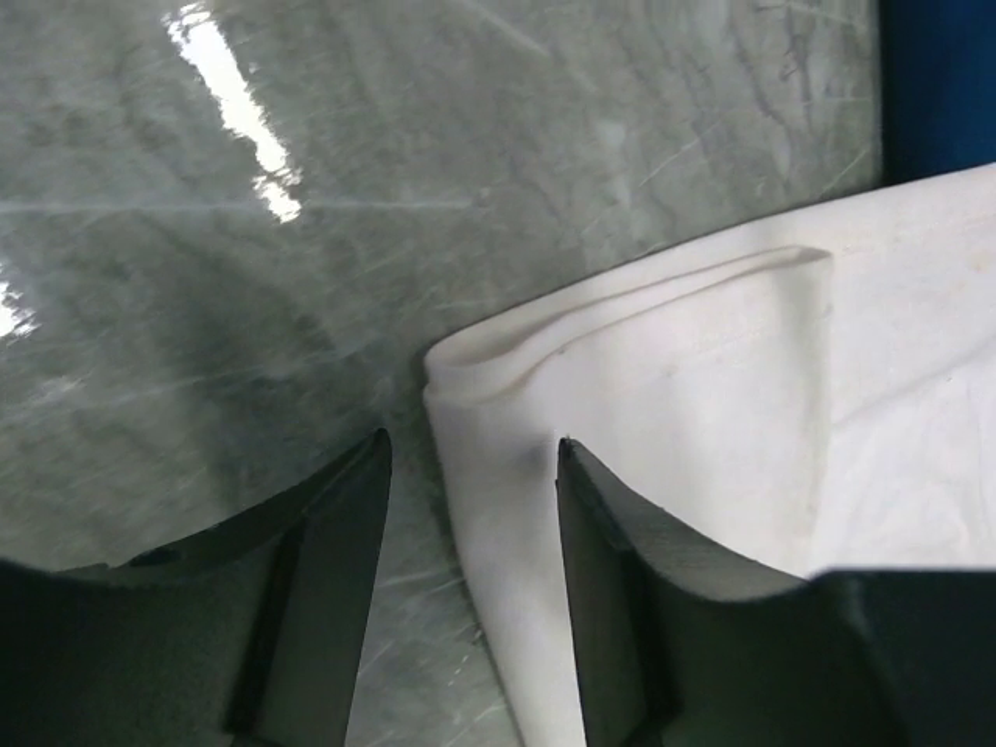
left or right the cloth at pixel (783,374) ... Right
